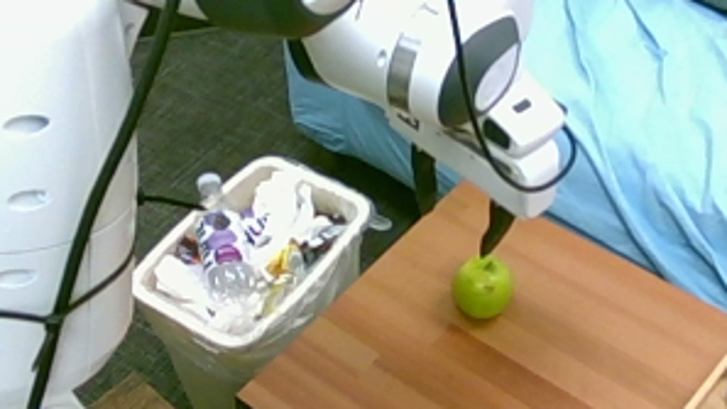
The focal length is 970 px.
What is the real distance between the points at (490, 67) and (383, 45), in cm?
8.8
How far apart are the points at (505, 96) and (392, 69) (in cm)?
14.8
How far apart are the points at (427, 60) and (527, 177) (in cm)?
18.0
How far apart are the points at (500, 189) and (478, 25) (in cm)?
20.6
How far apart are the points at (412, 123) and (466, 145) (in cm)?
7.9
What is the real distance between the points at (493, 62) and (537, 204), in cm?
18.7
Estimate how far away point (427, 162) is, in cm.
101.6
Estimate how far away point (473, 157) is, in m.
0.94
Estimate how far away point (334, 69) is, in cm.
80.3
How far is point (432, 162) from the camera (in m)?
1.01
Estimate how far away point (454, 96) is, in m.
0.76
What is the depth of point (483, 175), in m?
0.94
